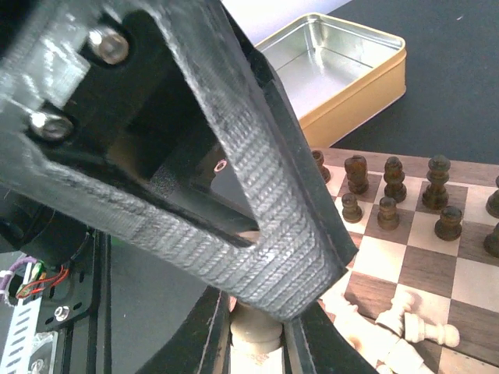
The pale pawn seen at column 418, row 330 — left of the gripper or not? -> No
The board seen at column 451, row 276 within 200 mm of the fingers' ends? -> Yes
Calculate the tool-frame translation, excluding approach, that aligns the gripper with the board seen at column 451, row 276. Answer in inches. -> 5.1 in right, 2.6 in down
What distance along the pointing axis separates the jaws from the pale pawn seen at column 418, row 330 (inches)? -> 2.0 in
